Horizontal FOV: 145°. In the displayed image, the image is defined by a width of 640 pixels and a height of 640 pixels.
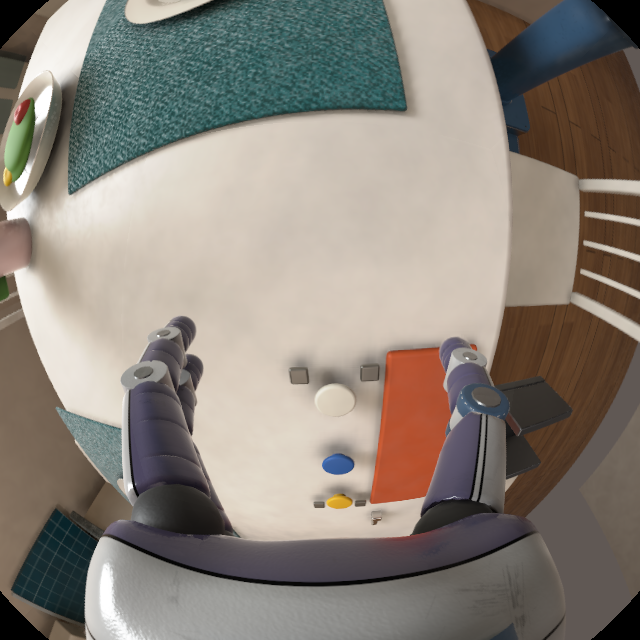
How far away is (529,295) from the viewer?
535mm

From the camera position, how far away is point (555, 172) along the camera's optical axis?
393 mm

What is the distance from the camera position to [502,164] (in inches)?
7.61

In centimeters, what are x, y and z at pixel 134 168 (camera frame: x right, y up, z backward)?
(-22.3, 18.2, -20.7)

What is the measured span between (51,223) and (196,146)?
31.6cm

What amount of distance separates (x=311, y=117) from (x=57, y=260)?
0.45 m

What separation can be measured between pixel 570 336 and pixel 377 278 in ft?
5.94

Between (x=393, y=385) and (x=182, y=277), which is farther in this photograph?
(x=393, y=385)

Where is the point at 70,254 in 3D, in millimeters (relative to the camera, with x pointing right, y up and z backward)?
(-388, 102, -246)

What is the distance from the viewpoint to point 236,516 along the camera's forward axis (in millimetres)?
485

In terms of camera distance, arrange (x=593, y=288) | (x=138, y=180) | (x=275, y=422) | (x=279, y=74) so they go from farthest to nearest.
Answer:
(x=593, y=288) > (x=275, y=422) > (x=138, y=180) > (x=279, y=74)

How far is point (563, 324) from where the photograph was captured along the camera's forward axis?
105.7 cm

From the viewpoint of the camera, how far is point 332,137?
0.20 m

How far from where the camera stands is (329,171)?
0.702ft

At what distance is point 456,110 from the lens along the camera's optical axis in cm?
17.6

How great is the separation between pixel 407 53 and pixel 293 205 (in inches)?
8.97

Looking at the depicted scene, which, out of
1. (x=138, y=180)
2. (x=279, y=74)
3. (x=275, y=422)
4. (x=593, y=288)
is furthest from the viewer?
(x=593, y=288)

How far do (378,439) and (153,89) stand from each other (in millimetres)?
562

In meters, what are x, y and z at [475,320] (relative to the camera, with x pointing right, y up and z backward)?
(0.187, -0.001, -0.265)

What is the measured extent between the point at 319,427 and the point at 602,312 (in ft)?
2.67

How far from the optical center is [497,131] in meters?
0.18

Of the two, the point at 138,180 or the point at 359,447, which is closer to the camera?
the point at 138,180
